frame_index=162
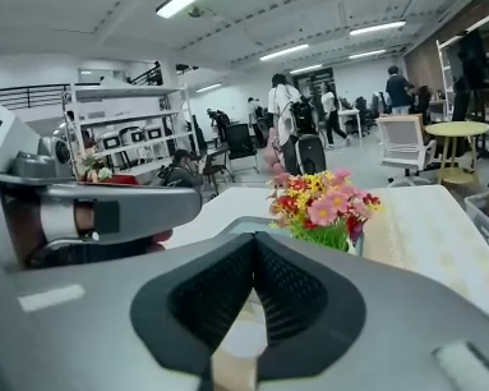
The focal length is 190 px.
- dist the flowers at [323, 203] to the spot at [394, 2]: 15.7 feet.
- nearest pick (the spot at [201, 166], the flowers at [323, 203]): The flowers at [323, 203].
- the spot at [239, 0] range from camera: 6.3 feet.
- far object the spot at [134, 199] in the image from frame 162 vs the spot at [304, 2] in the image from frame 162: The spot at [304, 2] in the image from frame 162.
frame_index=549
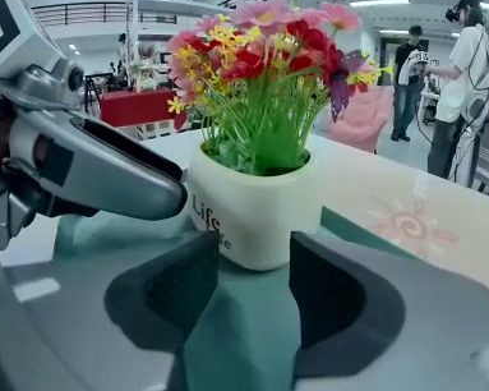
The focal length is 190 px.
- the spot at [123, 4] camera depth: 14.3 feet.
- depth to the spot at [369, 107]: 5.4 feet.
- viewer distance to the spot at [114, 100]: 4.1 feet.
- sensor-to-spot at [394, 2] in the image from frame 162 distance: 6.1 feet.
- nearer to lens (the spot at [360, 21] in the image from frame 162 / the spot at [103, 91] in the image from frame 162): The spot at [103, 91] in the image from frame 162.
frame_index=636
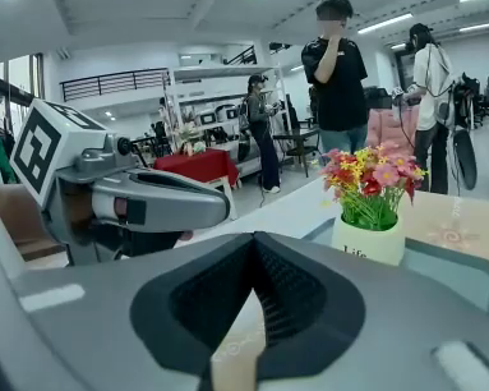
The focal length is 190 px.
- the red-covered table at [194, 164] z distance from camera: 5.7 feet.
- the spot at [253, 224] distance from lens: 1.7 feet.
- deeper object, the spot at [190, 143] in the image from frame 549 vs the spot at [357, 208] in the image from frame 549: The spot at [190, 143] in the image from frame 549.
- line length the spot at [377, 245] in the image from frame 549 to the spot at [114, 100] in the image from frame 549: 5.7 feet.
